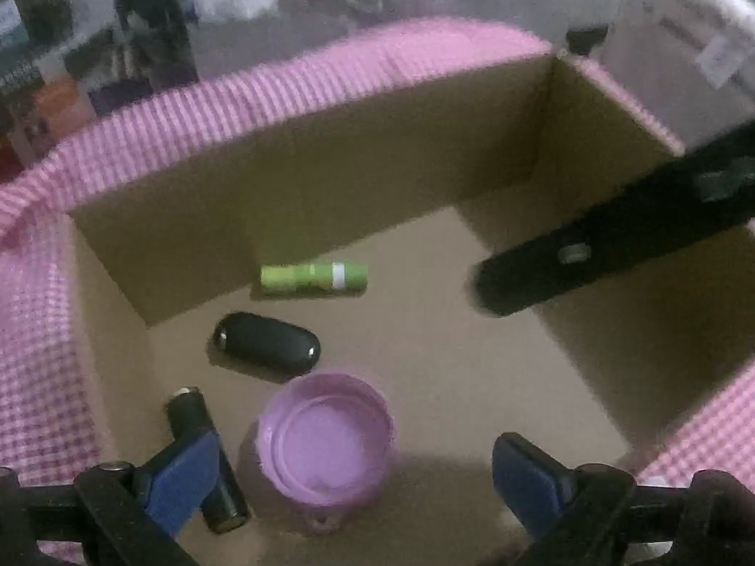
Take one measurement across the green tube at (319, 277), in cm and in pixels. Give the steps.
Real size ≈ 6.6 cm
Opposite edges: (259, 278), (367, 277)
Size in the image = √((367 - 259)² + (278 - 277)²) = 108 px
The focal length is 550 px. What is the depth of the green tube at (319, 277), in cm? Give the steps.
Distance from the camera = focal length · real size / size in the image = 550 · 6.6 / 108 = 33.6 cm
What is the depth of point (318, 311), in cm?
32.7
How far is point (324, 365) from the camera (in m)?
0.308
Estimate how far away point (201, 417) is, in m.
0.275
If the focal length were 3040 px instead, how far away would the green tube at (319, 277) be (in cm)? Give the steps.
Distance from the camera = focal length · real size / size in the image = 3040 · 6.6 / 108 = 185.8 cm
